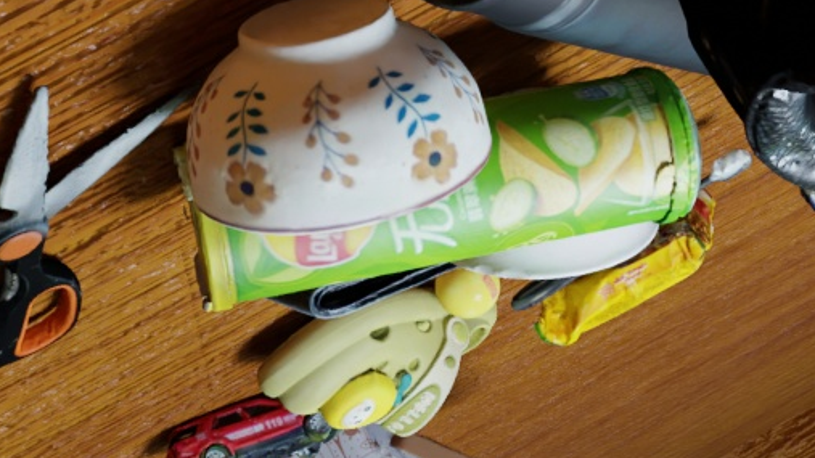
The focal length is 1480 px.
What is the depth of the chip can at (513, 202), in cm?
63.4
